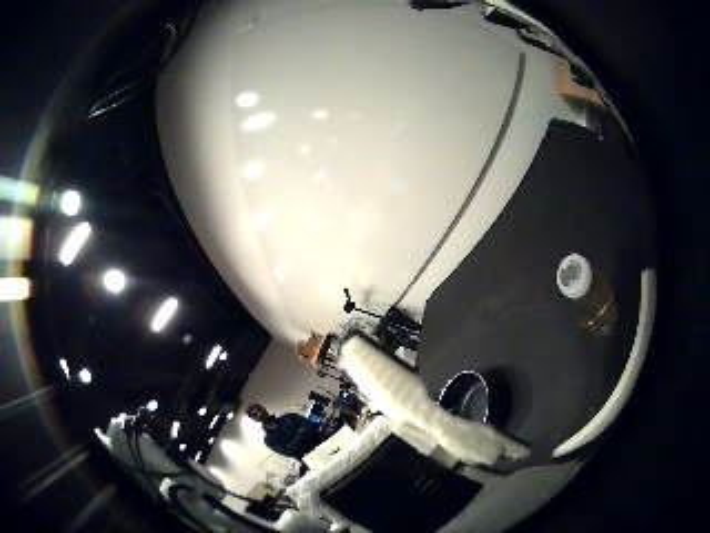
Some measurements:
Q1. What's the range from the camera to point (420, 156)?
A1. It's 56.6 centimetres away.

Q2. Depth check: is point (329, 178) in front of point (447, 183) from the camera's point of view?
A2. nope

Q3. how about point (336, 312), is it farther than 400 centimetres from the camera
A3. nope

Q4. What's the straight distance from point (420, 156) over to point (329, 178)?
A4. About 44.2 centimetres.

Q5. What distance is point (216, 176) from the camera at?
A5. It's 113.3 centimetres away.

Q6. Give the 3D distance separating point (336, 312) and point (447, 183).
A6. Best guess: 161.0 centimetres.

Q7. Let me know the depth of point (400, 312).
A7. That's 133.8 centimetres.

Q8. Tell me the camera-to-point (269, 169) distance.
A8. 87.8 centimetres or so.

